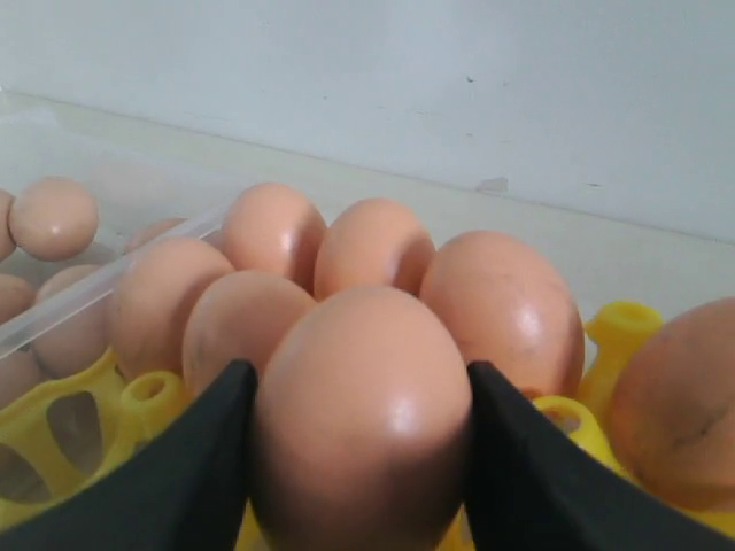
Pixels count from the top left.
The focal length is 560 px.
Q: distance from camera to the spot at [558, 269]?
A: 260 millimeters, roughly.
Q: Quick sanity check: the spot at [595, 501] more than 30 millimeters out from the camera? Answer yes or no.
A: Yes
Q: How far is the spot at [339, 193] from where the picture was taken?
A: 365 millimeters or so.
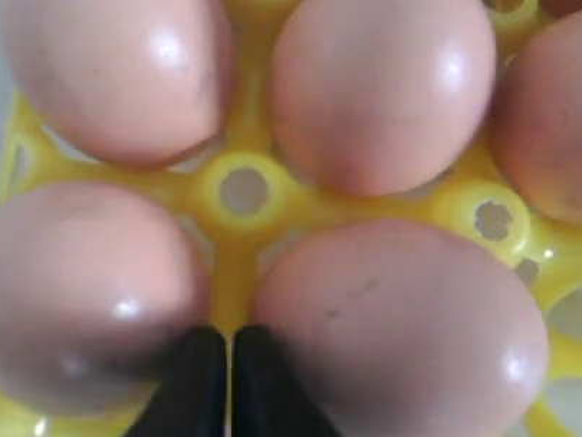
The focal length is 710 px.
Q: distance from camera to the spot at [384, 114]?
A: 116 millimeters, roughly.
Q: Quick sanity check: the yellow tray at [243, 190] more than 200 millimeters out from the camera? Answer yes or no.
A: No
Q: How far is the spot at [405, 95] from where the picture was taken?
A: 115 millimeters or so.
